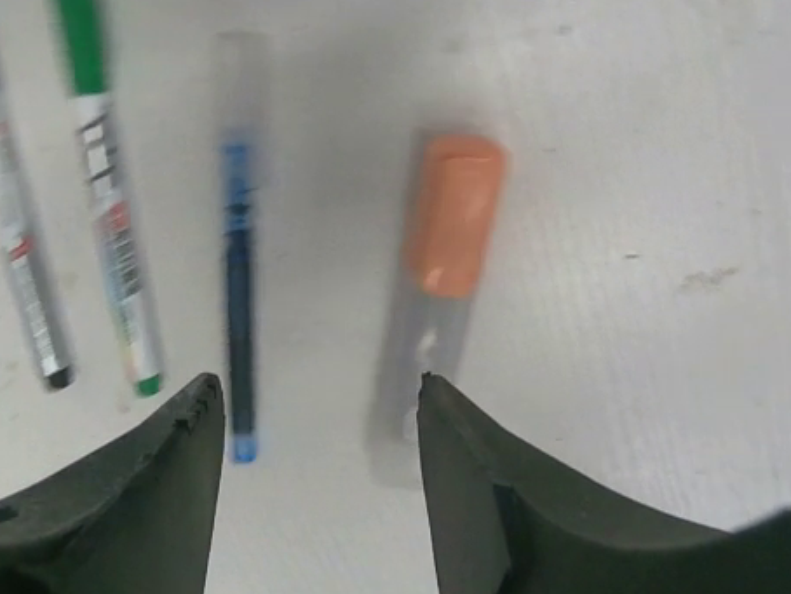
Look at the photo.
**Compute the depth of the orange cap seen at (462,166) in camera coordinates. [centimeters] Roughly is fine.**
The orange cap seen at (462,166) sits about 19 centimeters away.

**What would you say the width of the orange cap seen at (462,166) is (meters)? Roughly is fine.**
Maybe 0.02 meters.

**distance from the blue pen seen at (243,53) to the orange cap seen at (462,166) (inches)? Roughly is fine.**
About 3 inches apart.

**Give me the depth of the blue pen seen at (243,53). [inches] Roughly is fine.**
That's 8 inches.

